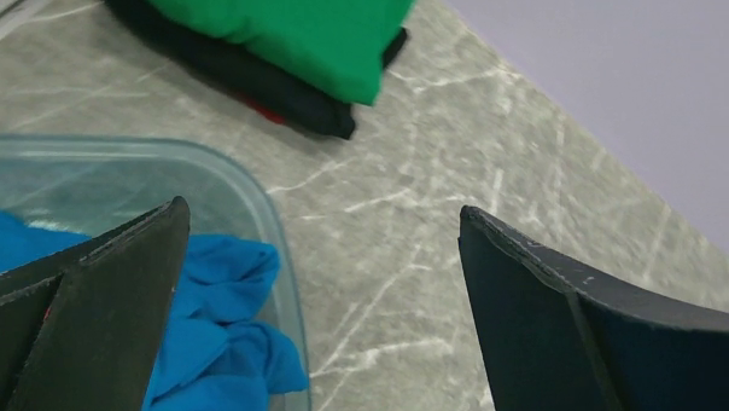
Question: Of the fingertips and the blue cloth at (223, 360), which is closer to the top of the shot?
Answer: the fingertips

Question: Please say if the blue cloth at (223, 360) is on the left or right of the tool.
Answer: left

